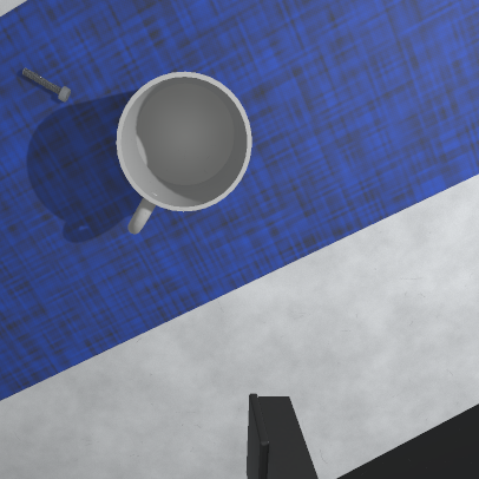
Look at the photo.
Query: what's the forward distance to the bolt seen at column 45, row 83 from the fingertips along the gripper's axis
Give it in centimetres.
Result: 32.5 cm
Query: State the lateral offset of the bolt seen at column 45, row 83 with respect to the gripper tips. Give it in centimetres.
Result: 9.2 cm to the left
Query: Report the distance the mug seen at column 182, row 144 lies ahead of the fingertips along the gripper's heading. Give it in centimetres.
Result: 32.8 cm
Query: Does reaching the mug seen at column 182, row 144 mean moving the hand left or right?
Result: Right
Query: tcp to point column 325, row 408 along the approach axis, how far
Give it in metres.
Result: 0.329 m
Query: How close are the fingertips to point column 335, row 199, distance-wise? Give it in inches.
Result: 14.3 in
